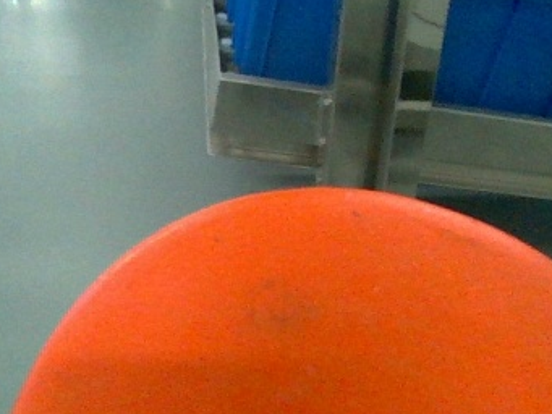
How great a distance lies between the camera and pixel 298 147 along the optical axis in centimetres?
84.3

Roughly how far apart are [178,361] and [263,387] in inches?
0.40

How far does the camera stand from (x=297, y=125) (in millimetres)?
823

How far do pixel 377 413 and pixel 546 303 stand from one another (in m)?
0.028

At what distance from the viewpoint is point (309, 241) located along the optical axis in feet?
0.280

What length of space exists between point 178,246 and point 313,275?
0.019 metres

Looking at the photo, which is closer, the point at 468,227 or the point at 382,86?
the point at 468,227

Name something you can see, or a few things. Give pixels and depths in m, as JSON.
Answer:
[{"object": "orange dome", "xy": [363, 401], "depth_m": 0.069}]

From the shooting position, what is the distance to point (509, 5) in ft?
2.685

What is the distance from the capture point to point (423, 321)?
3.03 inches

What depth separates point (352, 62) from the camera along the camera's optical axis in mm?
726

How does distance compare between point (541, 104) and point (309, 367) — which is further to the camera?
point (541, 104)

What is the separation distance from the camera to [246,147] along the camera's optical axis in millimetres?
841

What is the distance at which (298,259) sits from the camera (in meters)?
0.083

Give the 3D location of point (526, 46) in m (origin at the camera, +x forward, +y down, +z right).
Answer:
(0.854, -0.205, 0.315)

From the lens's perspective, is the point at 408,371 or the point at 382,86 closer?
the point at 408,371

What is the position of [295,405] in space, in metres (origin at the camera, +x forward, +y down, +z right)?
(0.069, 0.021, 0.002)

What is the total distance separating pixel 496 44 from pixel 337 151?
10.06 inches
